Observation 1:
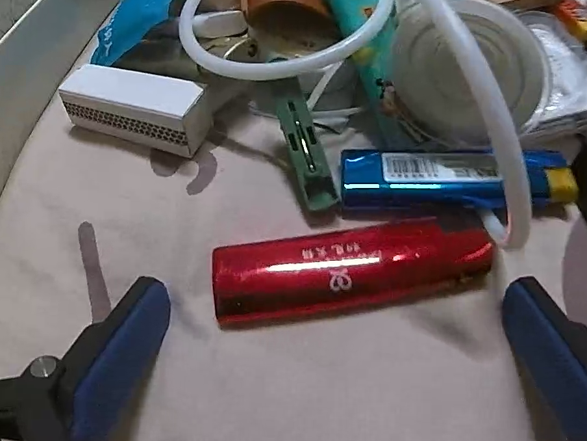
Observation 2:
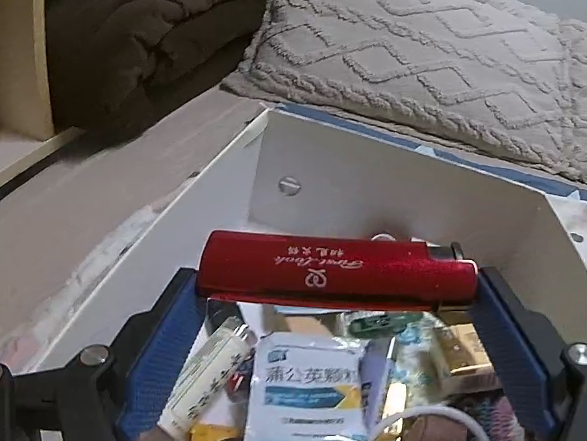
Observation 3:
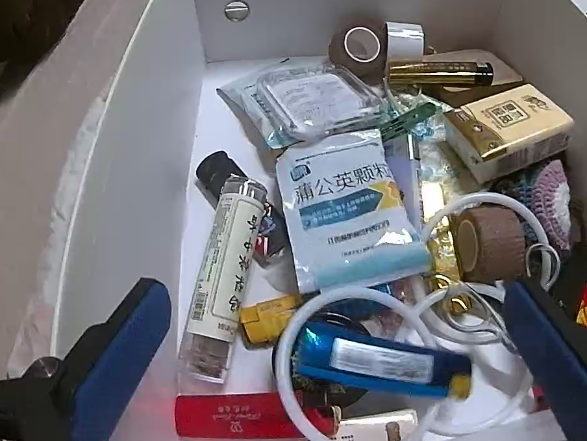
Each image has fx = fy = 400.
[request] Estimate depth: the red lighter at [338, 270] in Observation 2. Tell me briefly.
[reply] Along the camera's viewing axis, the red lighter at [338, 270] in Observation 2 is 10.4 cm out.
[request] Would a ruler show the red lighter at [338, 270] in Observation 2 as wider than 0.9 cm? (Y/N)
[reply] Y
